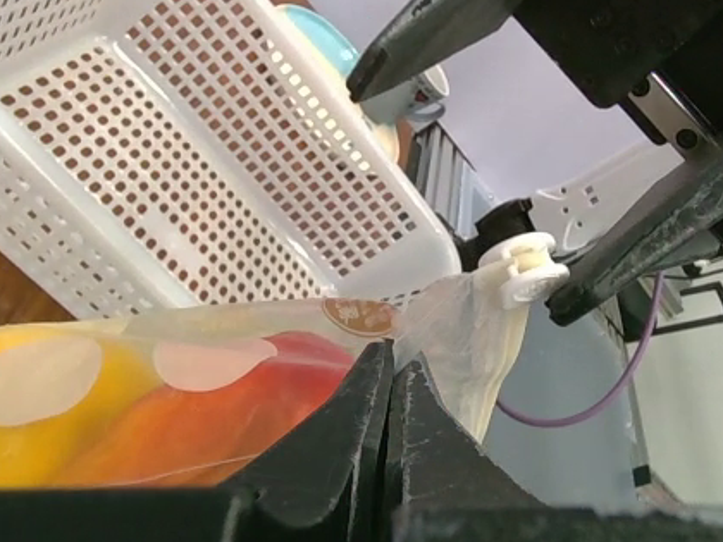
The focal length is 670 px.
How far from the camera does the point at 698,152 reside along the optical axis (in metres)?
0.160

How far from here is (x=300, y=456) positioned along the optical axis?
0.087m

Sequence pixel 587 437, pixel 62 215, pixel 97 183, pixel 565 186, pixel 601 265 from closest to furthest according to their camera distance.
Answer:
pixel 601 265, pixel 62 215, pixel 97 183, pixel 565 186, pixel 587 437

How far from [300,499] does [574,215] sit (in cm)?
56.7

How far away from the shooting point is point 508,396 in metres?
0.744

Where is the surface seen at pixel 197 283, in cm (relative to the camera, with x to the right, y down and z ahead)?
(-10.8, 0.8, 46.1)

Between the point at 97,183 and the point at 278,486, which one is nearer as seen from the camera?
the point at 278,486

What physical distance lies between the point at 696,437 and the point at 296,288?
2424 mm

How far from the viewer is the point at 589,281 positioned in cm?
12.7

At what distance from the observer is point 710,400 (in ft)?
8.137

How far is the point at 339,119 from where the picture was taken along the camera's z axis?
1.673 ft

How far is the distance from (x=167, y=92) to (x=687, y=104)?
1.350 ft

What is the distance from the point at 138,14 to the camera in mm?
473

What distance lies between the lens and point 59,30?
432 mm

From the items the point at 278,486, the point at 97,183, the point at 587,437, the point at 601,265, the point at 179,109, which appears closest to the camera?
the point at 278,486

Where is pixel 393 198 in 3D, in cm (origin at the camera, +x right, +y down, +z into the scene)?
(2.7, -5.8, 53.9)

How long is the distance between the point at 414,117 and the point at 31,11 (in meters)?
0.479

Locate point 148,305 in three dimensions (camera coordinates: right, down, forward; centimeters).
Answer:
(-9.8, 1.6, 32.6)

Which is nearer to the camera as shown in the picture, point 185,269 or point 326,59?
point 185,269

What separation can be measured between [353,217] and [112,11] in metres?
0.226

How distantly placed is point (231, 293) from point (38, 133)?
0.155 metres

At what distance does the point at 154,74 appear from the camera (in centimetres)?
49.6

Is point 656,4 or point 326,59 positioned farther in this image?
point 326,59
